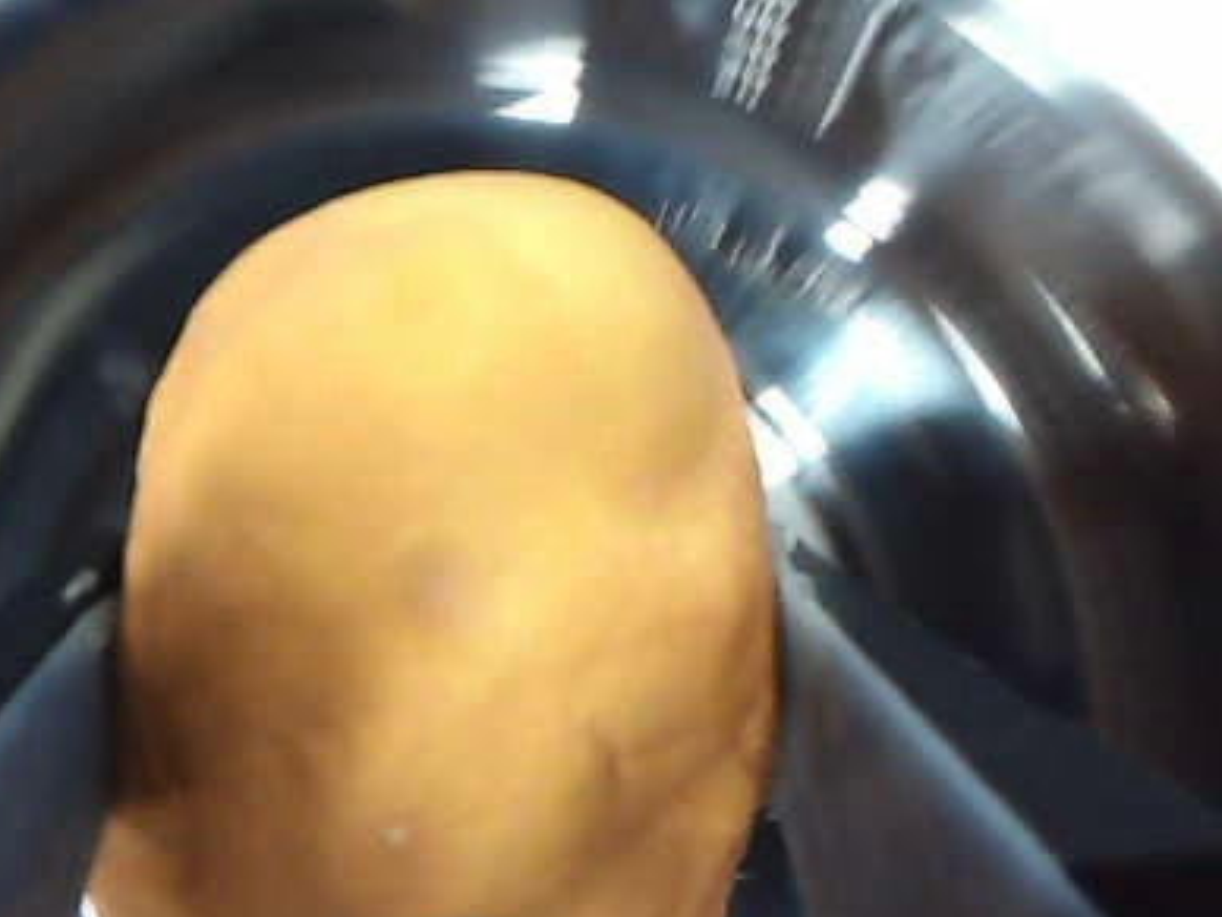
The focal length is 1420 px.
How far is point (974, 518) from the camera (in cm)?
20.9
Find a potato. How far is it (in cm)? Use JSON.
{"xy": [451, 553], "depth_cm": 9.7}
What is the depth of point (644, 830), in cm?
10.0
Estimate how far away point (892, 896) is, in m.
0.10
